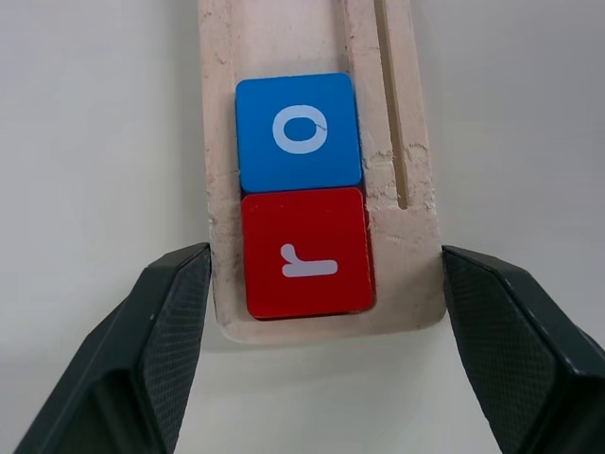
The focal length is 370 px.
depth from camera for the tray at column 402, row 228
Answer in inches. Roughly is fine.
4 inches.

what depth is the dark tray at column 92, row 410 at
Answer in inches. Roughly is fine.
I don't see the dark tray anywhere in the frame.

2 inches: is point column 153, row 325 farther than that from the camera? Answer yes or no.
Yes.

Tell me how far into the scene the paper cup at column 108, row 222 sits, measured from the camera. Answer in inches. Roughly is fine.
I can't find the paper cup in this picture.

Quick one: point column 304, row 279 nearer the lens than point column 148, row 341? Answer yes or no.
No.

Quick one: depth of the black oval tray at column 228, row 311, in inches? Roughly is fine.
This photo doesn't show any black oval tray.

